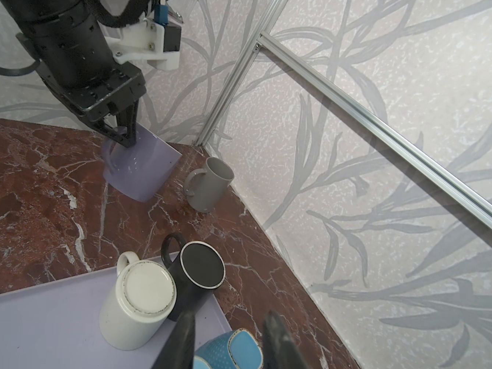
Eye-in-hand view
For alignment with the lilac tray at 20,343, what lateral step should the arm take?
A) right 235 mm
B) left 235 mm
B)

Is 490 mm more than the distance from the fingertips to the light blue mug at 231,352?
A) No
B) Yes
B)

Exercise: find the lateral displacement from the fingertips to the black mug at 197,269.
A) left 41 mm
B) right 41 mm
A)

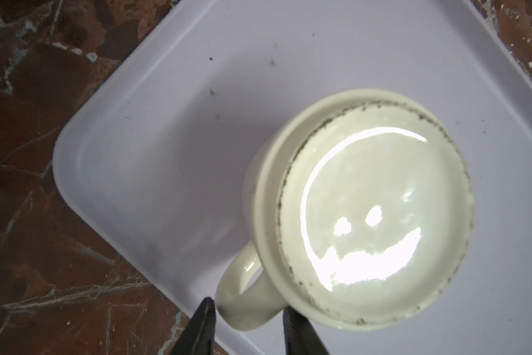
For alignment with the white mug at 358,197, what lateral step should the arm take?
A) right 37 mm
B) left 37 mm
A)

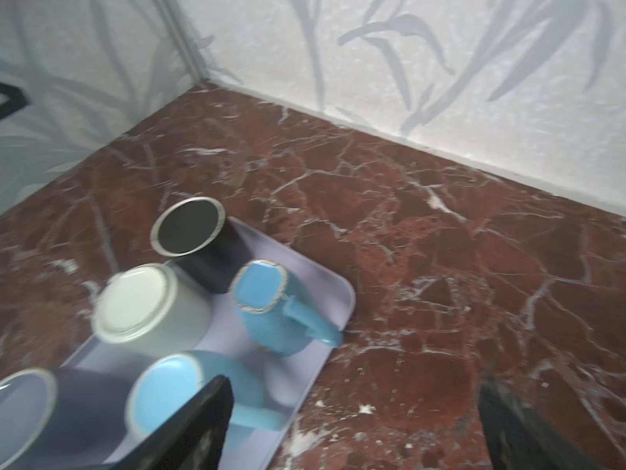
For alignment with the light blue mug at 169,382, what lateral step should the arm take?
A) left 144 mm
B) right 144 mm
A)

